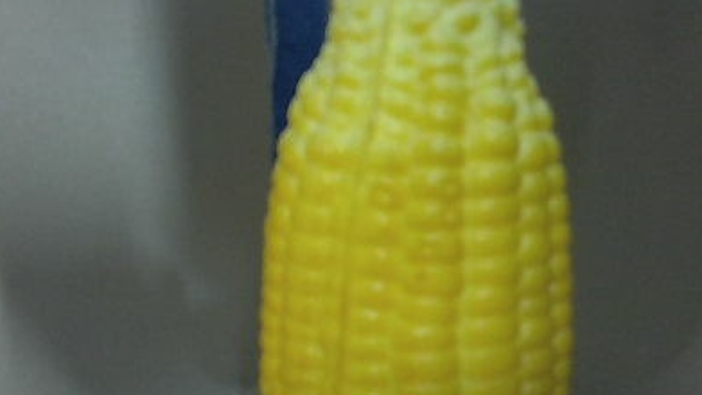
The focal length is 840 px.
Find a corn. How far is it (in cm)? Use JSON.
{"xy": [421, 268], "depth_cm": 10.6}
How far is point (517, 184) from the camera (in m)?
0.109
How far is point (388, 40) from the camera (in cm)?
10.7
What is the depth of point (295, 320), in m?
0.114
